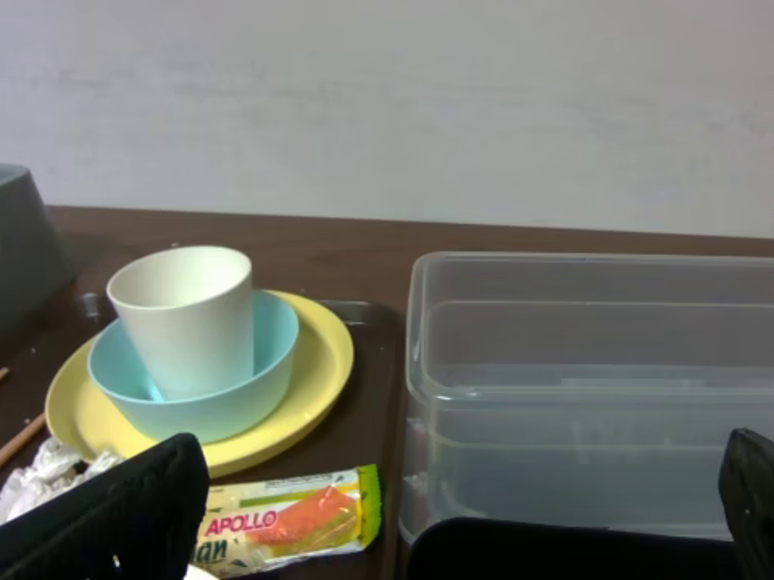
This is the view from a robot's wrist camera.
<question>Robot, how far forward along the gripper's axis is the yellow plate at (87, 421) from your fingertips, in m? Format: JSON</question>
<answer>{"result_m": 0.169}</answer>
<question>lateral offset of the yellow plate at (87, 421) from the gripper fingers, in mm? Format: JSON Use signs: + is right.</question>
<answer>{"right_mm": -214}</answer>
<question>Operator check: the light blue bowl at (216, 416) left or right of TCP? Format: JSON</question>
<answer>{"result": "left"}</answer>
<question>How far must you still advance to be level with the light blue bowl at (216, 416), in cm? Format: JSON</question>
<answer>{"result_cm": 15.9}</answer>
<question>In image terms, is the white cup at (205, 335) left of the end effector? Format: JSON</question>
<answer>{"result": true}</answer>
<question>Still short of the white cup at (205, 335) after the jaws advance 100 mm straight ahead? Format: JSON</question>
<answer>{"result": true}</answer>
